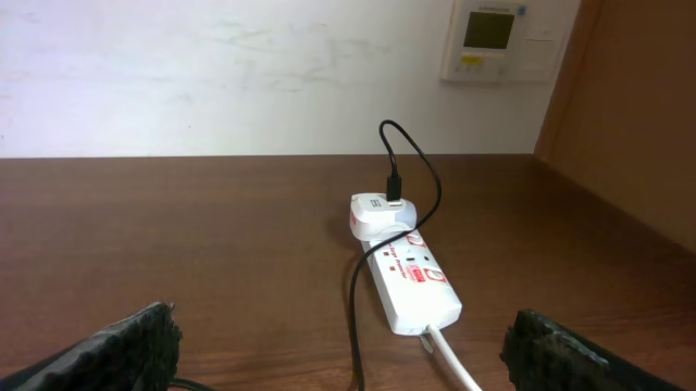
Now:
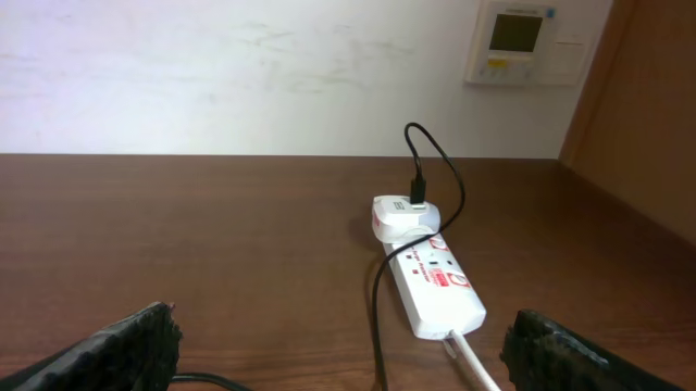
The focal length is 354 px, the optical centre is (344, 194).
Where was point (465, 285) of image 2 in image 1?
[442, 280]
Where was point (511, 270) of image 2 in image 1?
[487, 264]
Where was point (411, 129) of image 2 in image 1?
[386, 127]
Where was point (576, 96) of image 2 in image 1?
[549, 92]
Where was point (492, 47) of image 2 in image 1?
[466, 44]
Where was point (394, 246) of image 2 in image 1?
[371, 243]
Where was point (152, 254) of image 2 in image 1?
[125, 259]
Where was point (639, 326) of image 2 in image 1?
[609, 314]
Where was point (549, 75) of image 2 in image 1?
[523, 72]
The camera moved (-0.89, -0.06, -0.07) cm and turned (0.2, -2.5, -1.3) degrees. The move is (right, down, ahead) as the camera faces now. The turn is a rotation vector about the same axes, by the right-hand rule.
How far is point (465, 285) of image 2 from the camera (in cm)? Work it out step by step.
In image 1: (442, 280)
Lens distortion: small
Without the rotation = (442, 280) rotated by (-0.2, 2.5, 1.3) degrees = (457, 285)
Disparity in x = 457 - 465 = -8 px, too small to triangulate
Depth by eye: about 32.8 cm
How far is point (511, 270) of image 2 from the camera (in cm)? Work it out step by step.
In image 1: (487, 264)
Lens distortion: small
Without the rotation = (487, 264) rotated by (-0.2, 2.5, 1.3) degrees = (504, 270)
Disparity in x = 504 - 511 = -7 px, too small to triangulate
Depth by eye: about 39.0 cm
